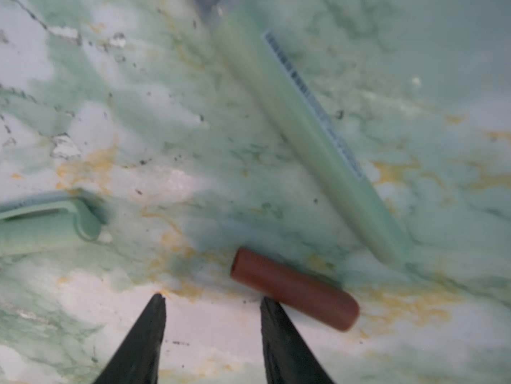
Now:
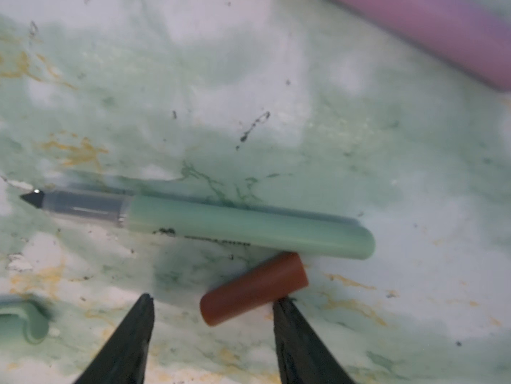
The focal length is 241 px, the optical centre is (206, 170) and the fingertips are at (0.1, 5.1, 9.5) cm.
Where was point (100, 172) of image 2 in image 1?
out of view
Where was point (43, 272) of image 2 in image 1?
[92, 158]
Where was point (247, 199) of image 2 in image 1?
[375, 12]
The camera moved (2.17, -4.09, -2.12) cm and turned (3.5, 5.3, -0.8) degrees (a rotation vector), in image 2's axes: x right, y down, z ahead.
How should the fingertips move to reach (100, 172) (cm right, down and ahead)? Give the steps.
Match in image 1: out of view, so can't triangulate
Depth ≈ 8.8 cm
Right of the camera = (x − centre x) × depth / focal length = (100 − 206) × 8.8 / 241 = -3.9 cm
Down from the camera = (y − centre y) × depth / focal length = (172 − 170) × 8.8 / 241 = 0.1 cm
From the fingertips = (right, down, depth) − fingertips = (-3.9, 0.1, 8.8) − (0.1, 5.1, 9.5) = (-4.0, -5.0, -0.7) cm
Would the fingertips close on that exact spot? no
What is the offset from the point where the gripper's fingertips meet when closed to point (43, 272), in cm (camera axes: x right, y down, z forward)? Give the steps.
Match in image 1: (92, 158)
Lens distortion: small
With the camera's turn undone = (92, 158) rotated by (-3.5, -5.3, 0.8) degrees = (64, 171)
Parallax in y = 171 − 272 = -101 px
Pixels from centre = 171 − 170 = 1 px
Depth = (focal length × move down − pixels from centre × move ahead) / parallax = (241 × (-4.09) − 1 × (-2.12)) / (-101) = (-985.69 − (-2.12)) / (-101) = -983.57 / (-101) = 9.7 cm
Right of the camera ≈ -6.6 cm
Down from the camera ≈ 3.9 cm
From the fingertips = (right, down, depth) − fingertips = (-6.6, 3.9, 9.7) − (0.1, 5.1, 9.5) = (-6.7, -1.2, 0.2) cm
Would the fingertips close on that exact spot? no
